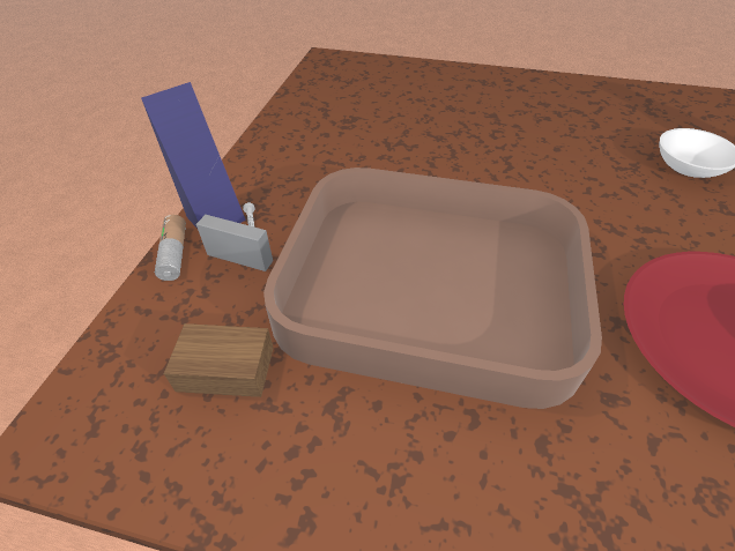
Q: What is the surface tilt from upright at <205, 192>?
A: approximately 19°
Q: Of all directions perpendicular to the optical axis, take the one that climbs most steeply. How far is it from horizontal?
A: approximately 42°
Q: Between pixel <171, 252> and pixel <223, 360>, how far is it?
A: approximately 141 millimeters
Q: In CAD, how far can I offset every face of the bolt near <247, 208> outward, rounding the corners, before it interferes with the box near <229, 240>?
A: approximately 28 millimeters
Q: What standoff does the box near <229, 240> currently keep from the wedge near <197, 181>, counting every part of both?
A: approximately 14 millimeters
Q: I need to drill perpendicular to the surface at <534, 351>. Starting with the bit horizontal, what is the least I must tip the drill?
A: approximately 90°
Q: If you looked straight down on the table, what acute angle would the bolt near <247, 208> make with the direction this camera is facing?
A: approximately 14°
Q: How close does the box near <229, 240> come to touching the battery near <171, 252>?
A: approximately 21 millimeters
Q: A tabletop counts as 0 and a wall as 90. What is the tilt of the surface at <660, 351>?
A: approximately 18°
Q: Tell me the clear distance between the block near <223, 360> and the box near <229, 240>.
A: approximately 82 millimeters
